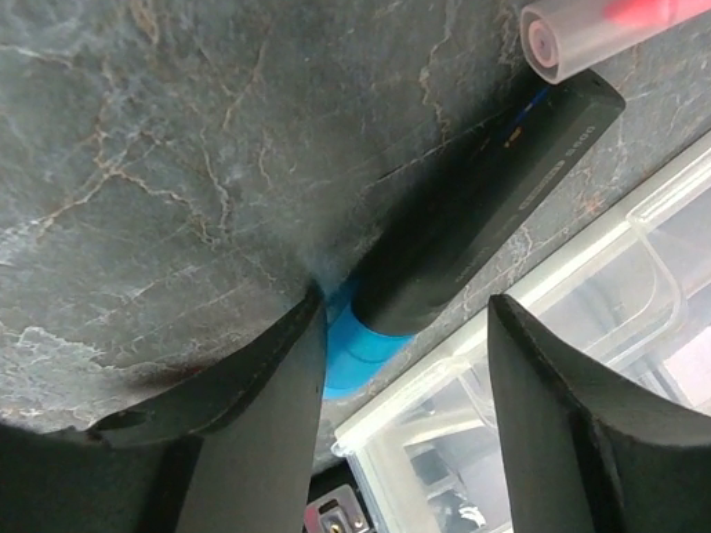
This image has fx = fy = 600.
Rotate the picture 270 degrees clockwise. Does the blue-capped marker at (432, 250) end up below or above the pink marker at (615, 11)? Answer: below
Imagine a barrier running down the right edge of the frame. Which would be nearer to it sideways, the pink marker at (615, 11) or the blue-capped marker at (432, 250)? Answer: the pink marker
